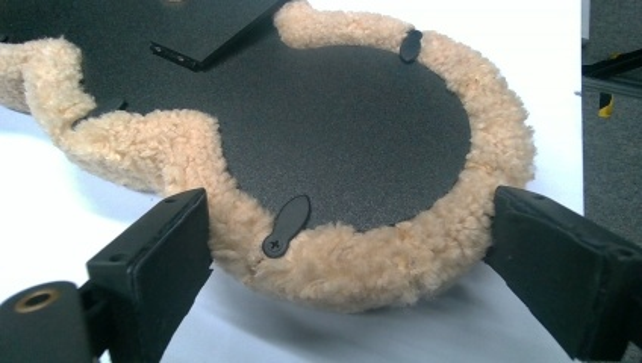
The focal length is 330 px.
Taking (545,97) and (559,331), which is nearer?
(559,331)

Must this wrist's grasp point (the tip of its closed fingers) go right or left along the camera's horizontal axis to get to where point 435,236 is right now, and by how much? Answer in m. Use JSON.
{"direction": "right", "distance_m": 0.023}

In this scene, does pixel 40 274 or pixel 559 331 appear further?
pixel 40 274

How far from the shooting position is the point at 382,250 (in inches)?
3.61

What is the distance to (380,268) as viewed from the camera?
3.52 inches

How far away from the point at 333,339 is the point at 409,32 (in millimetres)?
122

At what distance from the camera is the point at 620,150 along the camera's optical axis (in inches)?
37.96

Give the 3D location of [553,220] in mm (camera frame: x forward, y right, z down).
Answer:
(68, 49, 8)

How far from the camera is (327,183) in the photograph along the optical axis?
0.097 meters

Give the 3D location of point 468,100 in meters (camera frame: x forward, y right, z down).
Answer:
(0.107, 0.048, -0.026)

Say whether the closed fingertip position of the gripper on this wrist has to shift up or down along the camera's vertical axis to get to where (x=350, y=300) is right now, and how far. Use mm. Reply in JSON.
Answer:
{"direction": "down", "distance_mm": 26}

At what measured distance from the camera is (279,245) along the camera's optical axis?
9.6 cm

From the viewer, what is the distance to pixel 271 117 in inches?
4.88

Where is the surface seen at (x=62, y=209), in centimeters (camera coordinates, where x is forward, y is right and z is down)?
(13.7, -10.8, 1.2)

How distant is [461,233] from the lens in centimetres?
8.2

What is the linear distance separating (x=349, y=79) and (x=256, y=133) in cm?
4.4

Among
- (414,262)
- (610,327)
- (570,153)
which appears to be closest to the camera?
(610,327)

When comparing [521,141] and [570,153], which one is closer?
[521,141]

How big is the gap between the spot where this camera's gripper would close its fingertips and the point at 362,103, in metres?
0.034

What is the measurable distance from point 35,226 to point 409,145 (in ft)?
0.493

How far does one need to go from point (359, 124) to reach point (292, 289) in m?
0.055

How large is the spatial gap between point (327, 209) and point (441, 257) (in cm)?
3.4

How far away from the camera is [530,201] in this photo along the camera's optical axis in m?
0.076

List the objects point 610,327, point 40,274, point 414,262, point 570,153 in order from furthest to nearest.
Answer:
point 570,153 > point 40,274 > point 414,262 > point 610,327

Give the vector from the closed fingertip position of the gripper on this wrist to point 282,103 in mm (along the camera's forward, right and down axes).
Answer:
(15, -24, -36)

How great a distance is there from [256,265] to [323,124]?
49 millimetres

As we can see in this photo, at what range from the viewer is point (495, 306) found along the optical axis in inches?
4.42
